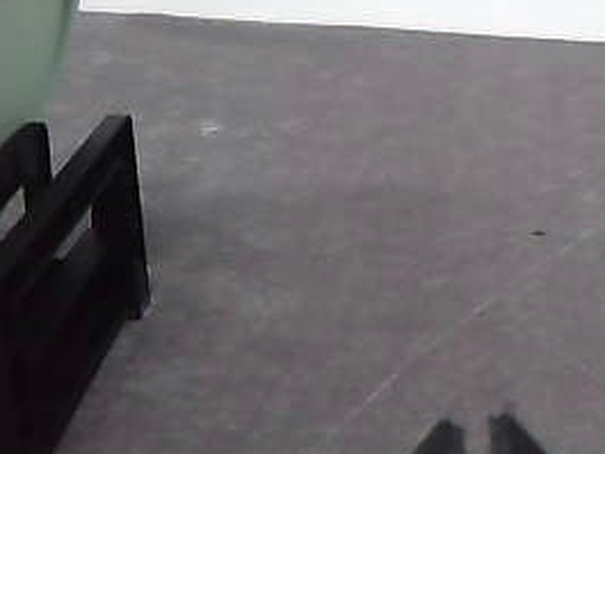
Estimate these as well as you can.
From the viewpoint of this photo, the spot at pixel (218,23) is seven hundred eighteen millimetres away.
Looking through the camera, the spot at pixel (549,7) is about six hundred ninety-nine millimetres away.
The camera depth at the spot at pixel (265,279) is four hundred twenty-eight millimetres.
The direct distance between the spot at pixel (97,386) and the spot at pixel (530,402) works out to one hundred forty-eight millimetres.
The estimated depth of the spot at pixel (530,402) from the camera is three hundred fifty-three millimetres.
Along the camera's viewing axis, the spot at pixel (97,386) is three hundred sixty-nine millimetres out.
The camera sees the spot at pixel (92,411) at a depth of three hundred fifty-seven millimetres.
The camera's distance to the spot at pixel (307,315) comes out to four hundred five millimetres.
